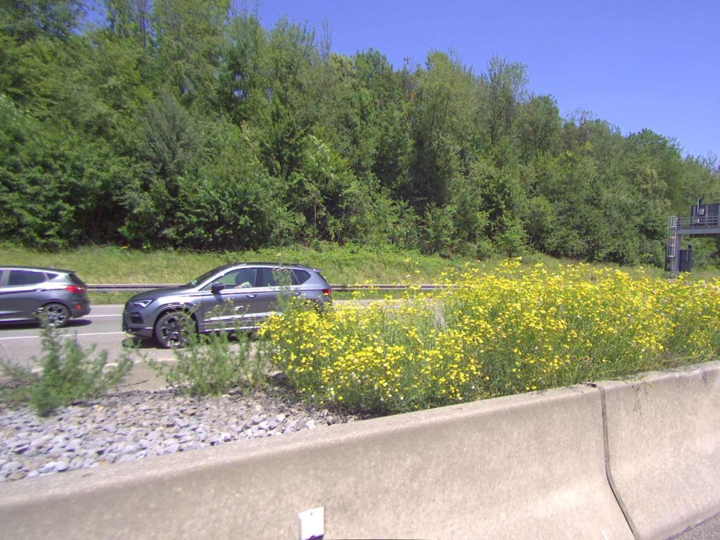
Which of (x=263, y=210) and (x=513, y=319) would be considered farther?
(x=263, y=210)

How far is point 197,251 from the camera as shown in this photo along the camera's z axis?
26.6 metres

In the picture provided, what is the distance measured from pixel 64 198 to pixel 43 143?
9.18 feet

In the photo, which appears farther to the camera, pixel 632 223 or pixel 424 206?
pixel 632 223

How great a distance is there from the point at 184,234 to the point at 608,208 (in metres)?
46.4

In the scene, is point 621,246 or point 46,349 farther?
point 621,246

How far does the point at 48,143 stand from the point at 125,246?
603cm

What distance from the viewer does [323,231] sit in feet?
121

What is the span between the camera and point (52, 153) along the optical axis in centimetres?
2343

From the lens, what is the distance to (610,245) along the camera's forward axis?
48.9 metres

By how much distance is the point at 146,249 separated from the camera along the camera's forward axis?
25.7m

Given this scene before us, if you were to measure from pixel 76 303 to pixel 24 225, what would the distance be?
14797 millimetres

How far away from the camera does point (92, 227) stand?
25.9 m

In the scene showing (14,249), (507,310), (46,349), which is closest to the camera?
(507,310)

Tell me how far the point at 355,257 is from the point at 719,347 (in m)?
26.5

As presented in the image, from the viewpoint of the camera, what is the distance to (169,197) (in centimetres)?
2663

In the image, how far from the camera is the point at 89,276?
11635mm

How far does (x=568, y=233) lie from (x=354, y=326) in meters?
49.5

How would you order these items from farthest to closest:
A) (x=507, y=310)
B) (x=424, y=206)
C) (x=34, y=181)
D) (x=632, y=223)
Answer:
(x=632, y=223)
(x=424, y=206)
(x=34, y=181)
(x=507, y=310)

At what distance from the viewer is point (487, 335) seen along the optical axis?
8.90 feet

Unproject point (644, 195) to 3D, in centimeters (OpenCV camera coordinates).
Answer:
(3934, -987, 5967)

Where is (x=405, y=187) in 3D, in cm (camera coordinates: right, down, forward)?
(432, -746, 4177)

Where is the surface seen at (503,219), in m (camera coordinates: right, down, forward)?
(13.54, -4.60, 41.19)
